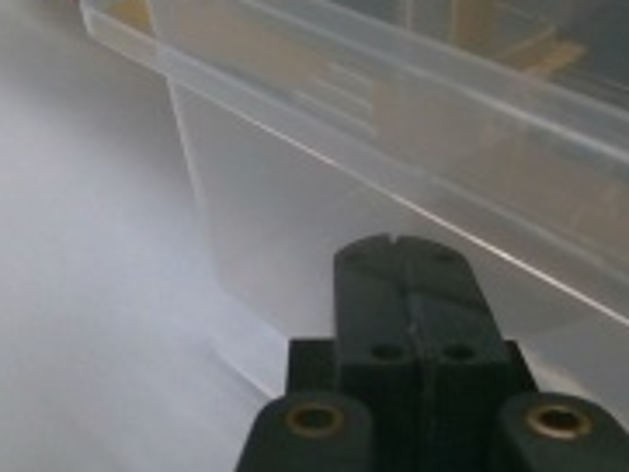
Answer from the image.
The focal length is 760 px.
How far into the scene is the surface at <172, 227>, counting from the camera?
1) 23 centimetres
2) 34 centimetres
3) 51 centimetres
1
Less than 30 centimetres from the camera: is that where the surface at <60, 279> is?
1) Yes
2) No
1
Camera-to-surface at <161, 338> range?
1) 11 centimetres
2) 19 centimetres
2
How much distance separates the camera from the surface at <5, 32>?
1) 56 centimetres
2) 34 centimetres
2
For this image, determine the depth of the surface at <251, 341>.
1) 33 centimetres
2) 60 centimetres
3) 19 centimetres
3
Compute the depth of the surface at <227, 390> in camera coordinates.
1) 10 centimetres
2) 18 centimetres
2
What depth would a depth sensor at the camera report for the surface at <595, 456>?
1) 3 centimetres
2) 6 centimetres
2
